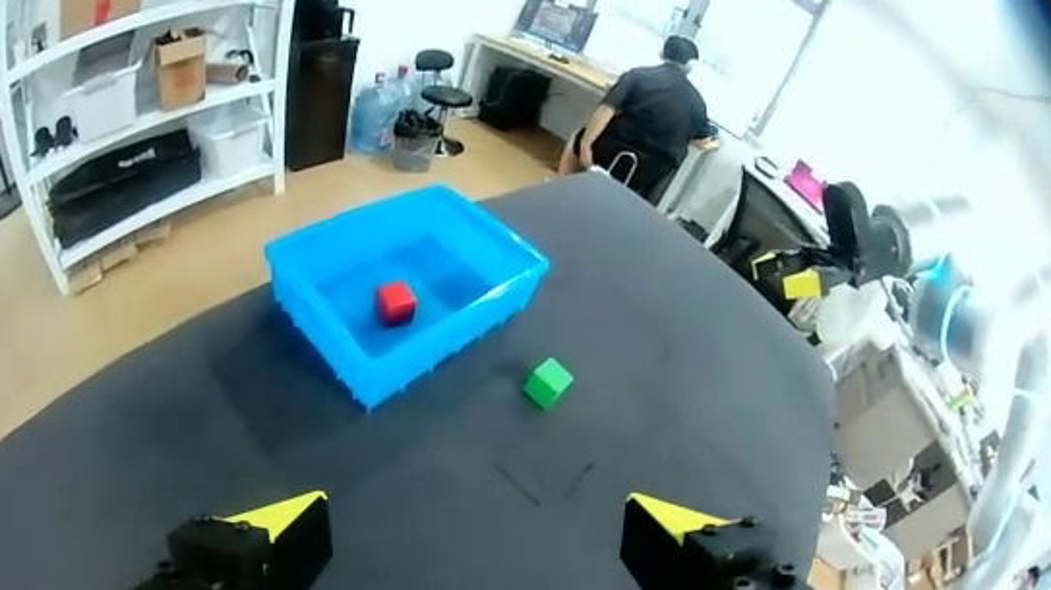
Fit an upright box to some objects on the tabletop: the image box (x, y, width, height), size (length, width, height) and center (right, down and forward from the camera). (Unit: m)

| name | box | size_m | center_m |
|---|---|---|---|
| green cube | [525, 358, 48, 52] | [0.033, 0.031, 0.029] | [0.020, 0.083, 0.370] |

